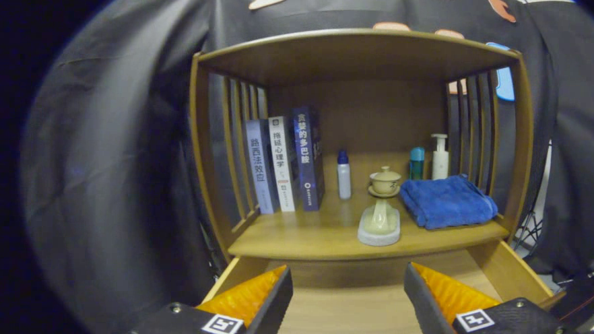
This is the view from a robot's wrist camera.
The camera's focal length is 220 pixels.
I'd like the distance from the camera to the small white bottle at column 344, row 175. No need to be exact.
549 mm

What is the depth value of the top shelf at column 357, row 50? No need to be exact.
318 mm

From the spot at column 300, row 280, how far is the top shelf at column 357, row 50? No need to be exact.
521 mm

How far from the wooden drawer at column 350, row 322 is the spot at column 519, row 190? No need to be exact.
403 mm

For this image, is the camera closer to the wooden drawer at column 350, row 322 or not, when compared with the white pump bottle at column 440, row 155? (yes/no)
yes

